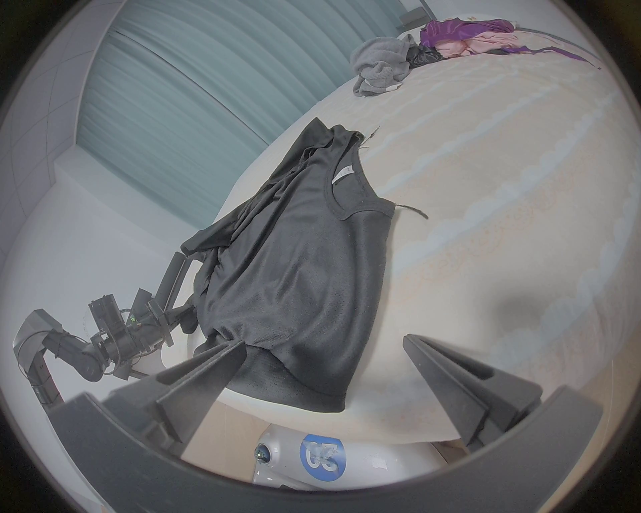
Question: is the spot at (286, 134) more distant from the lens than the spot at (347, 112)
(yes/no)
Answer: yes

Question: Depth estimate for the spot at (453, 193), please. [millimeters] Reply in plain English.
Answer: The depth is 101 mm.

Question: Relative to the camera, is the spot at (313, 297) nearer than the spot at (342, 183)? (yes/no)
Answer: yes

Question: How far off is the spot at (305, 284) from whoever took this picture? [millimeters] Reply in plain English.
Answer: That's 145 mm.

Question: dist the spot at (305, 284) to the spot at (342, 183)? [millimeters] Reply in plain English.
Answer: Approximately 126 mm.

